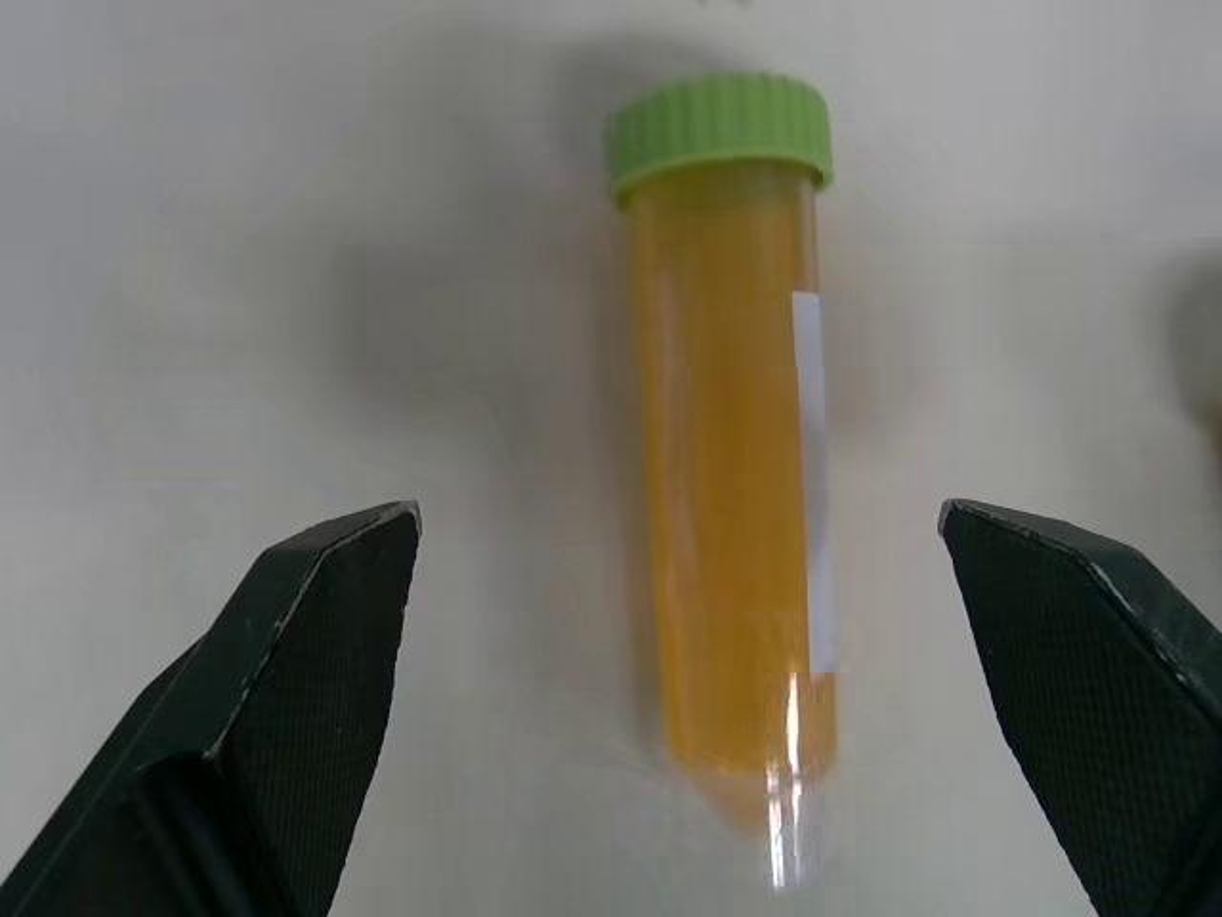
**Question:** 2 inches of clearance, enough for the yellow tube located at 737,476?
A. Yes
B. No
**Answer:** A. Yes

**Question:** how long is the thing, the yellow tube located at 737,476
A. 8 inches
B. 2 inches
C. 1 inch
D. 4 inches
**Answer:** D. 4 inches

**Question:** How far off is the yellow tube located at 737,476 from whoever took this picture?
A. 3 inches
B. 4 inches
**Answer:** B. 4 inches

